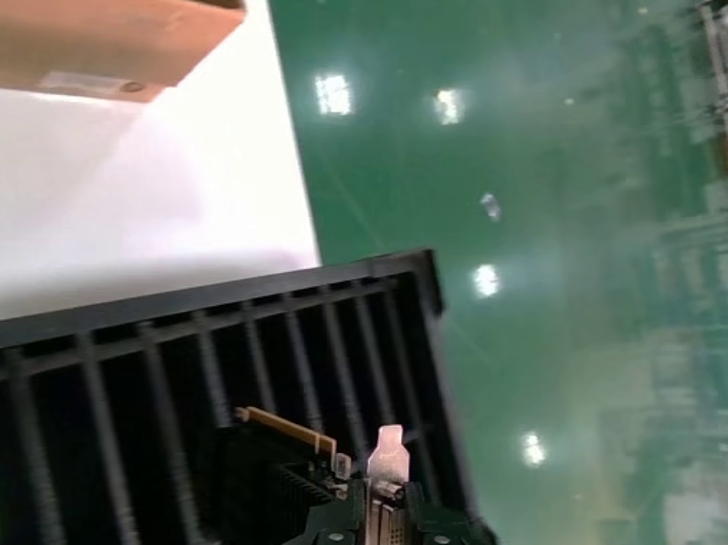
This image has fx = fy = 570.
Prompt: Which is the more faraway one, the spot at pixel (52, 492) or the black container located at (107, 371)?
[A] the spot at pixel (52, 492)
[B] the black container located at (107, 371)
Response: [B]

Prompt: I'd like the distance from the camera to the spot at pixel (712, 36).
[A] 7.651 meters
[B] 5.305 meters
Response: [B]

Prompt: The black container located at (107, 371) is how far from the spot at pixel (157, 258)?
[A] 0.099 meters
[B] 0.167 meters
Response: [B]

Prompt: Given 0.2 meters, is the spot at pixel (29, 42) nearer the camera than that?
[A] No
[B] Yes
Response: [A]

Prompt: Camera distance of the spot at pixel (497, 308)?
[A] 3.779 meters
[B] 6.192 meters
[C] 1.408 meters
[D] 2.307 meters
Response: [D]

